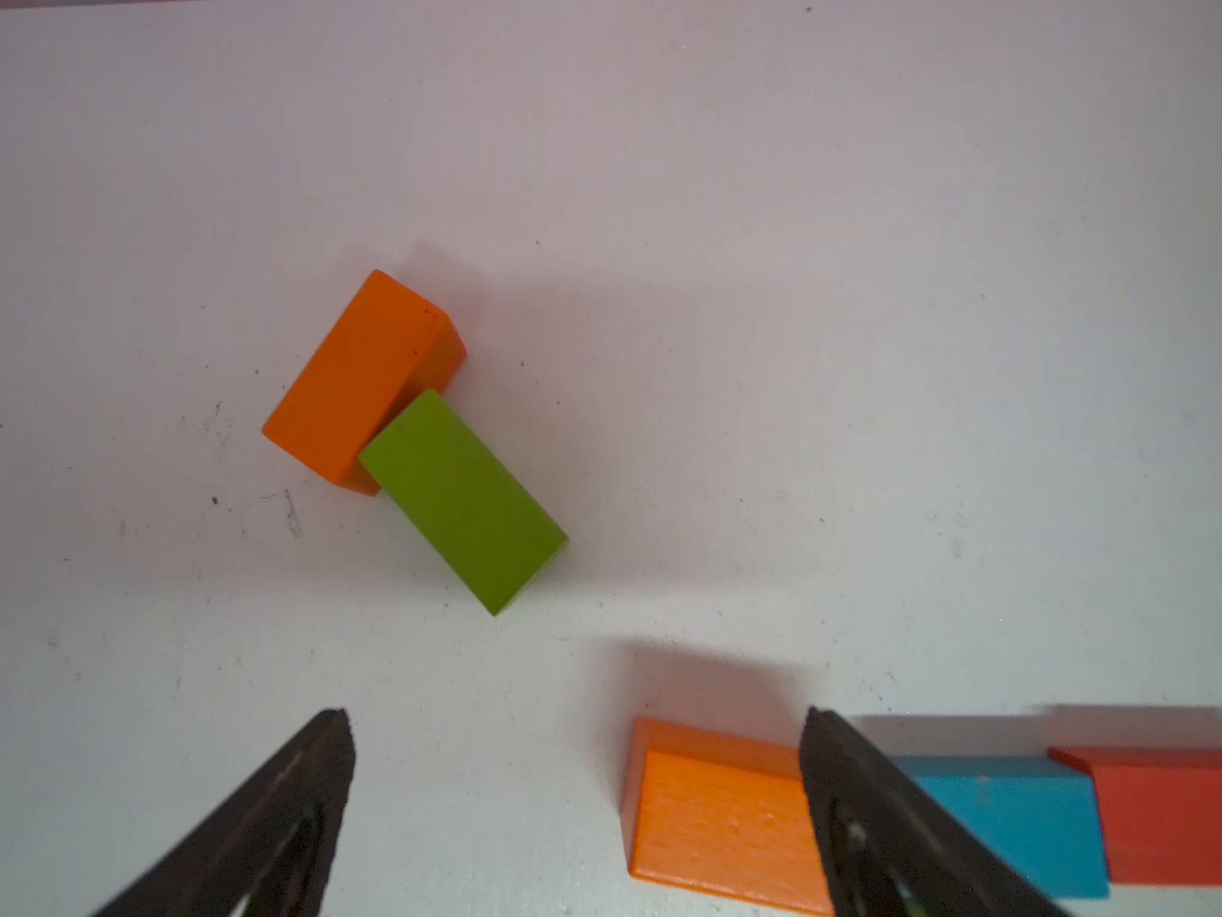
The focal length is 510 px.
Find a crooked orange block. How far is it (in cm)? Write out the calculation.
Position in the image: (393, 351)
Edge pixels: (312, 470), (427, 300)
Apparent span = sqrt((427 - 312)**2 + (470 - 300)**2) = 205 px
Physical span ~ 6.0 cm
Distance from the camera = focal length * physical span / apparent span = 510 * 6.0 / 205 = 14.9 cm
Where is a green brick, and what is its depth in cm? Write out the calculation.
Position in the image: (489, 529)
Edge pixels: (391, 422), (531, 577)
Apparent span = sqrt((531 - 391)**2 + (577 - 422)**2) = 209 px
Physical span ~ 6.0 cm
Distance from the camera = focal length * physical span / apparent span = 510 * 6.0 / 209 = 14.6 cm
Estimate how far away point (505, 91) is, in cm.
21.1
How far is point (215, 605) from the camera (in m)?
0.172
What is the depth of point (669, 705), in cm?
16.5
